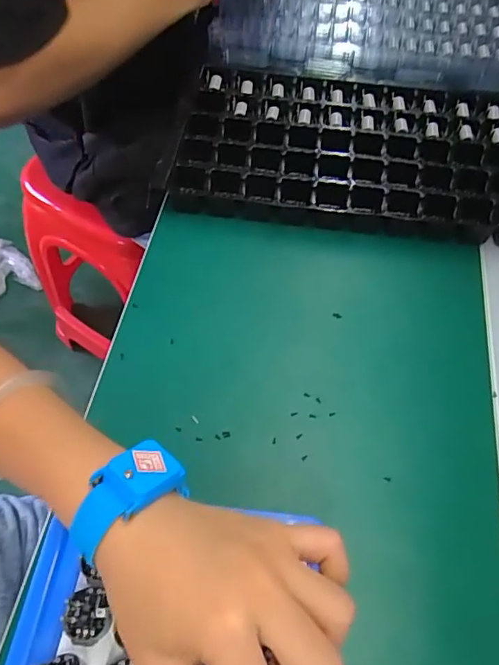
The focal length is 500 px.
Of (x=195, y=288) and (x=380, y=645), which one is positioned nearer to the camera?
(x=380, y=645)

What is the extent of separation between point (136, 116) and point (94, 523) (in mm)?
488

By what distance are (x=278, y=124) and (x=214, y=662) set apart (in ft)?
1.466

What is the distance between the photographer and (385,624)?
1.032 feet

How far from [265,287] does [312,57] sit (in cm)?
28.7

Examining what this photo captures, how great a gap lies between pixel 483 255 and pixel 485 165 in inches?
3.83

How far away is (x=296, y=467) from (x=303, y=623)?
0.149m

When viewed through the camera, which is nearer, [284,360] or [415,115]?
[284,360]

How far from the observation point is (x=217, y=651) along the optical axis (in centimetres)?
19.8

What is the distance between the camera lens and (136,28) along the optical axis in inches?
19.17

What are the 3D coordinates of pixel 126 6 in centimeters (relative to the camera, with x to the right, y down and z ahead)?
(-11.3, -29.9, 45.3)

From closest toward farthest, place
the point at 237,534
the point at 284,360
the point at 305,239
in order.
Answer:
1. the point at 237,534
2. the point at 284,360
3. the point at 305,239

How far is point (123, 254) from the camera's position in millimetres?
790

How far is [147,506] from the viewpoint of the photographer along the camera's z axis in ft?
0.806

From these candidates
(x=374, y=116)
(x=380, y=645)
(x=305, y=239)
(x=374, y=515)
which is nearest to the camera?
(x=380, y=645)

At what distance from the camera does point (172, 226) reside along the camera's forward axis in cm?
46.3

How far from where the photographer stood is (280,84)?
1.725 feet

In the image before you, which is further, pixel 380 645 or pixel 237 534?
pixel 380 645

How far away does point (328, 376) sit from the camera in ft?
1.275

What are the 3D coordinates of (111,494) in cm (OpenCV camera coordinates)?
(-6.4, 7.5, 24.1)

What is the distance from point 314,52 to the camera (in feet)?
1.739

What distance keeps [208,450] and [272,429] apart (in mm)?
47

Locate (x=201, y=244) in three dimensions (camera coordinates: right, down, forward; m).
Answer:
(-0.043, -0.078, 0.449)
